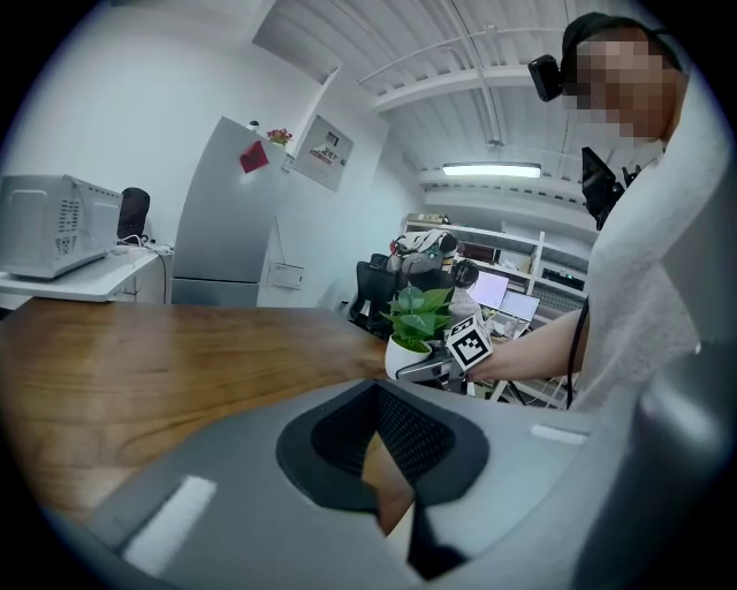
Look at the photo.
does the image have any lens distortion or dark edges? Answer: Yes, it has a strong fisheye look with dark, vignetted corners.
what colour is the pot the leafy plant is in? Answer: The pot is white.
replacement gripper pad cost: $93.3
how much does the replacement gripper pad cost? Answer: The replacement gripper pad costs $93.3.
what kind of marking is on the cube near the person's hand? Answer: It has black and white square fiducial-style markers on it.
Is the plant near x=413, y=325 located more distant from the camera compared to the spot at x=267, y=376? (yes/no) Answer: Yes.
